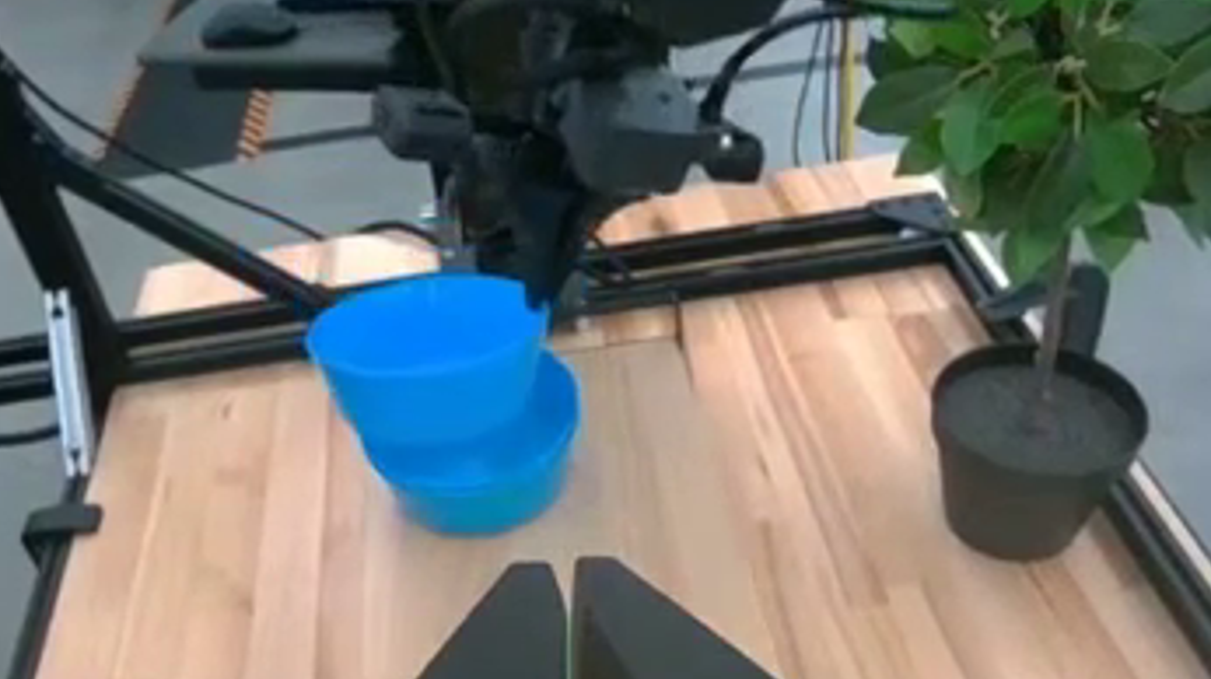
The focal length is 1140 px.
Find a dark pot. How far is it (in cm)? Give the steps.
Pixel: (1034, 456)
Endpoints: (1039, 386), (1039, 558)
Apparent size = 558 - 386 = 172 px
Real size ~ 10.6 cm
Distance = focal length * real size / apparent size = 1140 * 10.6 / 172 = 70.3 cm
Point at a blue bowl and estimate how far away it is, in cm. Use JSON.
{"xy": [442, 386], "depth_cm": 52.8}
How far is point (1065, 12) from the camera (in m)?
0.456
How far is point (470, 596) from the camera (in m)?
0.579
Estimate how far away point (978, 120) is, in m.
0.484
